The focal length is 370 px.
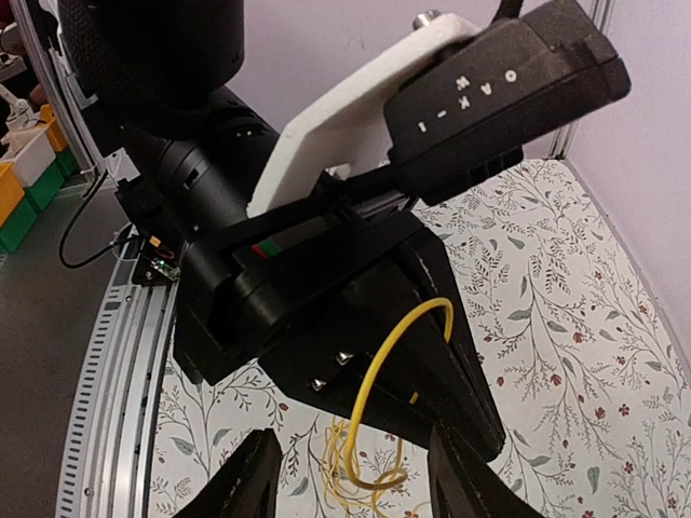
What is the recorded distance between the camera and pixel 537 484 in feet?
0.991

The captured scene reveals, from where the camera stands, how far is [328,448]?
34.6 centimetres

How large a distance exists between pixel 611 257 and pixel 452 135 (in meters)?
0.595

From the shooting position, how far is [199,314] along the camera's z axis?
86mm

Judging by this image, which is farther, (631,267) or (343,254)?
(631,267)

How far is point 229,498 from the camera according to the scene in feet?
0.197

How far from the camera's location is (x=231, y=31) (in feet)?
0.314

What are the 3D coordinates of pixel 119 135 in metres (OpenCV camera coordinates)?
(-0.110, -0.059, 0.148)

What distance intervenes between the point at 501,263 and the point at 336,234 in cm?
45.6

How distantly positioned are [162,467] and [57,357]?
0.244 m

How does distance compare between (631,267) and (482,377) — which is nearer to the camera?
(482,377)

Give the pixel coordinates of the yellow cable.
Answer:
(368,384)

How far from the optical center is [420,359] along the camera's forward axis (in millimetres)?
96

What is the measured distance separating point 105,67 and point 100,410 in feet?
1.435

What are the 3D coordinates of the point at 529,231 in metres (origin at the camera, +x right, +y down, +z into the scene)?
(0.289, -0.040, 0.534)

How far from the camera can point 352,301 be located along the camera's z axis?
0.092m

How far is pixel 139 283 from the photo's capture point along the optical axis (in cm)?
48.3

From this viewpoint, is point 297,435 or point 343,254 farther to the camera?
point 297,435
